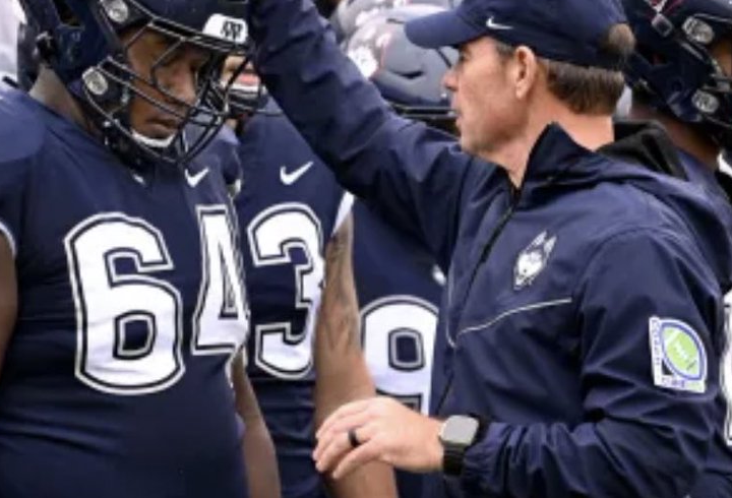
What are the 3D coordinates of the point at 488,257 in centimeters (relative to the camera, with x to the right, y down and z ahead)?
(20, 1, 880)

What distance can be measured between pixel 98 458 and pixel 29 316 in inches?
9.6

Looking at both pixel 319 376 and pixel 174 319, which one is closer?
pixel 174 319

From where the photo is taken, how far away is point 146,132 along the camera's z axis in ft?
28.4

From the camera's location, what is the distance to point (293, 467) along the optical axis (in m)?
11.0

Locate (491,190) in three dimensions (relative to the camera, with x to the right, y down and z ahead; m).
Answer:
(0.21, -0.10, 9.21)

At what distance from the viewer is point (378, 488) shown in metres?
10.9

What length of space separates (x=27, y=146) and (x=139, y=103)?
300 mm

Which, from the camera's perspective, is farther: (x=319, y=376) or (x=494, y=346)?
(x=319, y=376)

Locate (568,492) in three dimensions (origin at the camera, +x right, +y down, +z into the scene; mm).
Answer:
(305, 367, 8241)

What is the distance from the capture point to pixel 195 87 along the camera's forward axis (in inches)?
347

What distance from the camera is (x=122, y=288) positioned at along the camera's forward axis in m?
8.42

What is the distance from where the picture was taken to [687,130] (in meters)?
10.5

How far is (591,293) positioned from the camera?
8374 millimetres

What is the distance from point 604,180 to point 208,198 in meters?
0.69

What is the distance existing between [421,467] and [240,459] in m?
0.65

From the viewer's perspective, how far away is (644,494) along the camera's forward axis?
826cm

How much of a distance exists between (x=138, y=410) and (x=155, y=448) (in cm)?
7

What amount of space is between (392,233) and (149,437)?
325 centimetres

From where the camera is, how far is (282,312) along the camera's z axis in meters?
10.8

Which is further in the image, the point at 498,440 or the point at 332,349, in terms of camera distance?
the point at 332,349
